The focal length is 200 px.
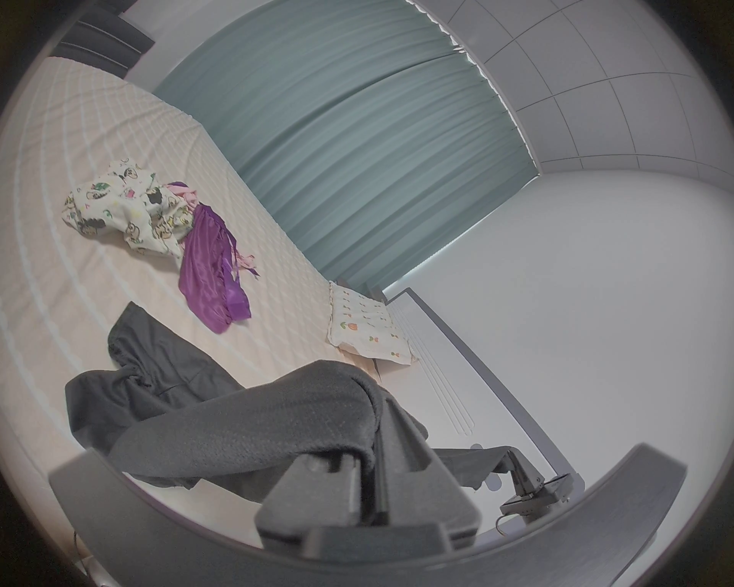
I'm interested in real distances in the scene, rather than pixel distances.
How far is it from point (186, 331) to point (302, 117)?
1751mm

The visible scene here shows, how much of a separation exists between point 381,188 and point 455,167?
734mm

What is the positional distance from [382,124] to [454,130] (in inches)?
26.71

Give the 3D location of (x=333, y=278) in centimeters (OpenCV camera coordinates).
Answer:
(-29.9, -13.8, 178.3)

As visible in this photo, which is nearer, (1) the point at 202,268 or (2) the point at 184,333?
(2) the point at 184,333

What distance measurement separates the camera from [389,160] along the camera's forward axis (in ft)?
4.764

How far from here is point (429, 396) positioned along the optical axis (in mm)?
703

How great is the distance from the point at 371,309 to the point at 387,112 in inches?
64.00

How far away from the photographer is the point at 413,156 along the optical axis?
145.9 centimetres

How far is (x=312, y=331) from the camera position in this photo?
0.737 metres

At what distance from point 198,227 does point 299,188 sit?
4.140 ft

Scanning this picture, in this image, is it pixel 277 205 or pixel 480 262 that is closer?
pixel 480 262

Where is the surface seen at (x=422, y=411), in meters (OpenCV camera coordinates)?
(0.213, 0.446, 0.666)

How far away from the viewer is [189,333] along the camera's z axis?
11.37 inches

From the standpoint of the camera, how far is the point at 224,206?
67.6 cm

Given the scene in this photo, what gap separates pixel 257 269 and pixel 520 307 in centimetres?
109.0

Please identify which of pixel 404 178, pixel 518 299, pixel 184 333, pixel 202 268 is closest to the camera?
pixel 184 333

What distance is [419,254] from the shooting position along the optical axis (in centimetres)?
179.8

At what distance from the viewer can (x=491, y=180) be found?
1588mm

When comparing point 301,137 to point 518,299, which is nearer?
point 518,299

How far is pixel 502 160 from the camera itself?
151.9 cm

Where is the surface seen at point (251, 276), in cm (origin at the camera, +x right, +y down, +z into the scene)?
(-37.5, -5.6, 59.4)

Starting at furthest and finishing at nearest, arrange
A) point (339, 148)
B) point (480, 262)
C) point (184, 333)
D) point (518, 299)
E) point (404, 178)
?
point (404, 178) > point (339, 148) > point (480, 262) > point (518, 299) > point (184, 333)
